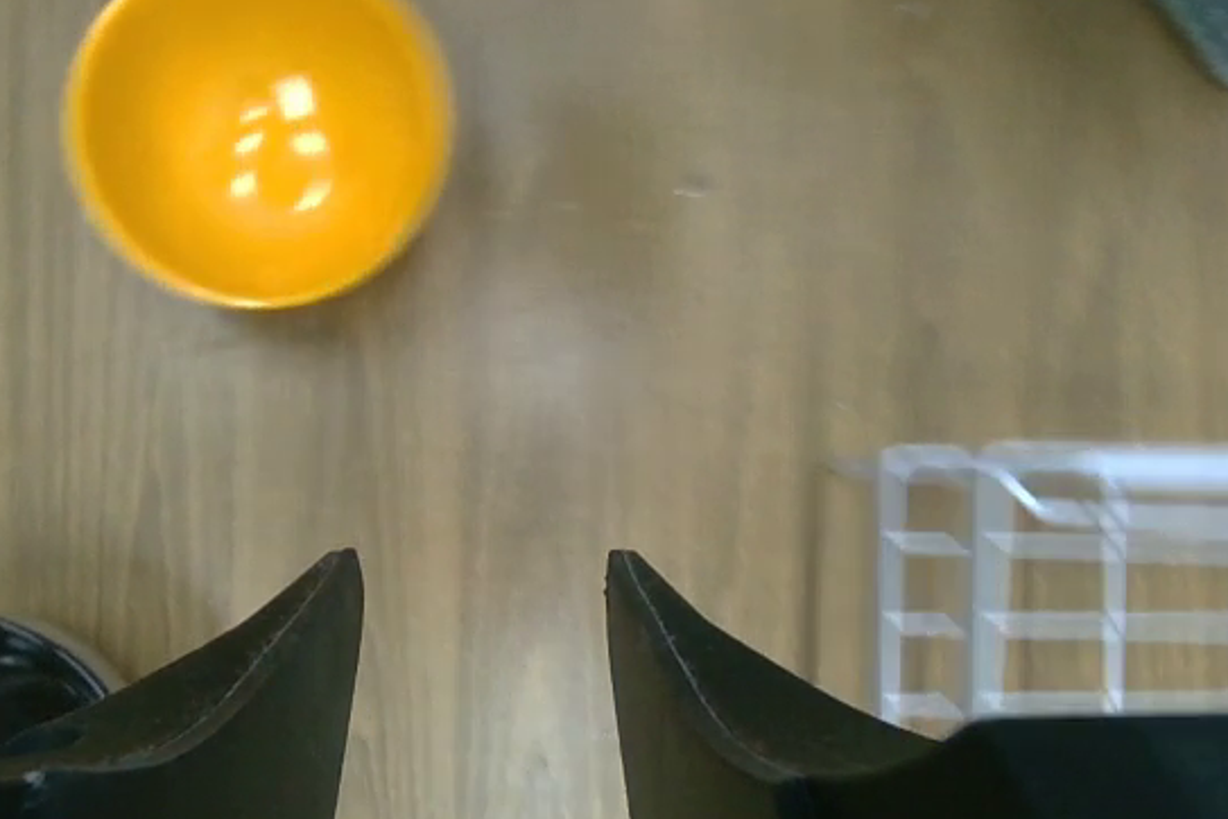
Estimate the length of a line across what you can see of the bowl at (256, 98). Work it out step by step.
Actual span ≈ 12.1 cm
Opposite edges: (64, 119), (451, 119)
Span in pixels = 451 - 64 = 387 px
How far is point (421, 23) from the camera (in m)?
0.334
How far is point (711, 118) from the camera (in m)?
0.340
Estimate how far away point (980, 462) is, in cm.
34.4
